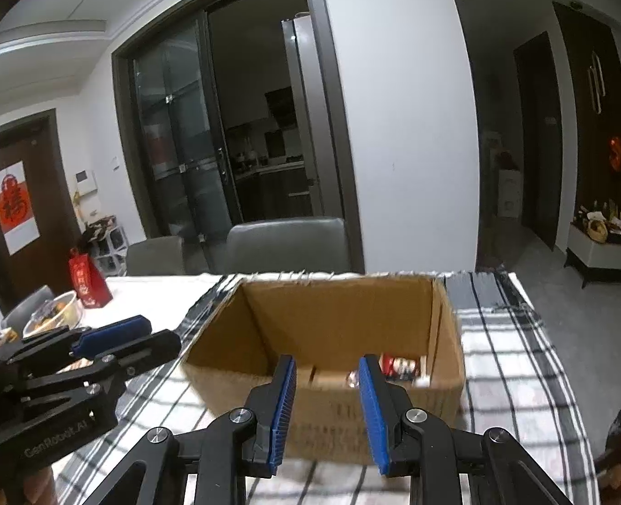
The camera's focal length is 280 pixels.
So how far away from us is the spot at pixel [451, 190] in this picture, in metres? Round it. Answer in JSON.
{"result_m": 1.17}
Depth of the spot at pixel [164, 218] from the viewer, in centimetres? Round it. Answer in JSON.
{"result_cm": 191}
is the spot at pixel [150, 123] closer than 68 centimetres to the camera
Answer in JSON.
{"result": false}
